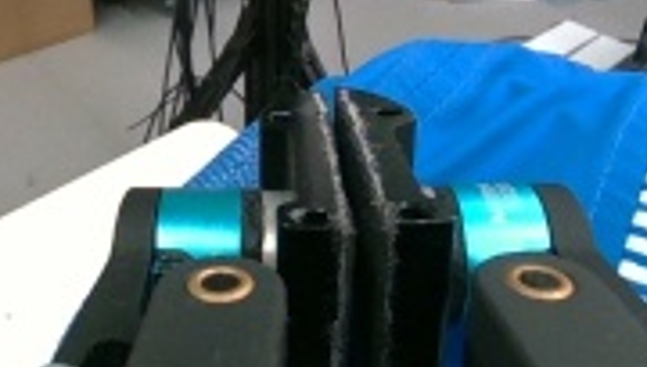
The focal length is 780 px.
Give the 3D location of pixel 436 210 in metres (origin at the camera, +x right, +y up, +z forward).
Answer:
(0.012, -0.003, 0.084)

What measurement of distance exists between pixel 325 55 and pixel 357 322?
1847 millimetres

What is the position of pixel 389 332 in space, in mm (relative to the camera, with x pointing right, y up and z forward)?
(7, -16, 85)

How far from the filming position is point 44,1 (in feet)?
5.909

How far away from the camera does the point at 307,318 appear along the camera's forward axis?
85 millimetres

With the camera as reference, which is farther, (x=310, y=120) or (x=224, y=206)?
(x=310, y=120)

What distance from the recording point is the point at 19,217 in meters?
0.501

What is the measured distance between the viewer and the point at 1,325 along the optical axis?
417 mm

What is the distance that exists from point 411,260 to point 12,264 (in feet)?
1.408

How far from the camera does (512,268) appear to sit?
2.92 inches

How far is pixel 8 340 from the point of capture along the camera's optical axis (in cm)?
40.8

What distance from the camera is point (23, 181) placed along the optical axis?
4.915 feet

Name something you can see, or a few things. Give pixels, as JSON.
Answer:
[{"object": "blue fabric", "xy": [569, 131]}]

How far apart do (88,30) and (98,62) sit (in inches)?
5.75

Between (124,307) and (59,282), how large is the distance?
39.2cm

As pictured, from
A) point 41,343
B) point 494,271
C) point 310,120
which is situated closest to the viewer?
point 494,271

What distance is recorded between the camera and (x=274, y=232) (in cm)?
8.4

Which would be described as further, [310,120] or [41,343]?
[41,343]
